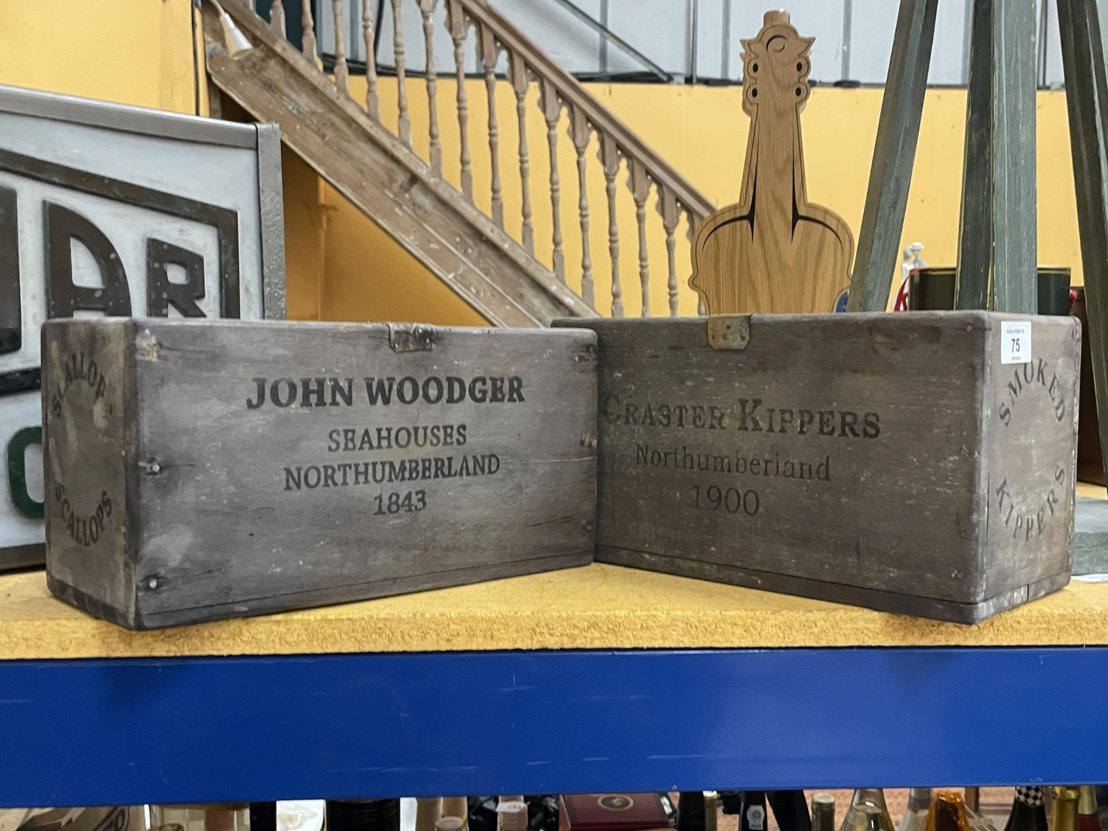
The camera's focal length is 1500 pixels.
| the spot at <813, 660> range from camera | 113.7 cm |
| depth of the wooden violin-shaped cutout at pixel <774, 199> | 133.9 cm |
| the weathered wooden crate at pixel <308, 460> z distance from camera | 112.0 cm |
